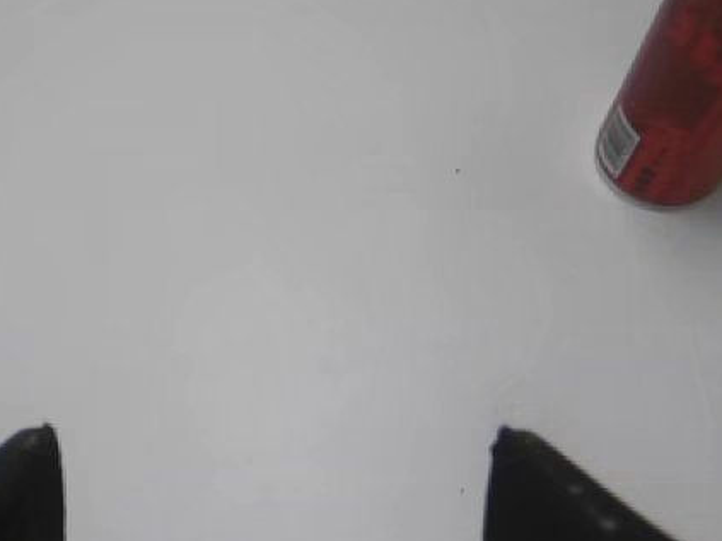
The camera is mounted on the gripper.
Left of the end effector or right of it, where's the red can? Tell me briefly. Right, that's it.
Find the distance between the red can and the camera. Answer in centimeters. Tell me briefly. Its depth is about 29.5 cm.
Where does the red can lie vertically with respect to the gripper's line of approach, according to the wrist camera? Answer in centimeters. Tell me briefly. Offset is 3.2 cm up.
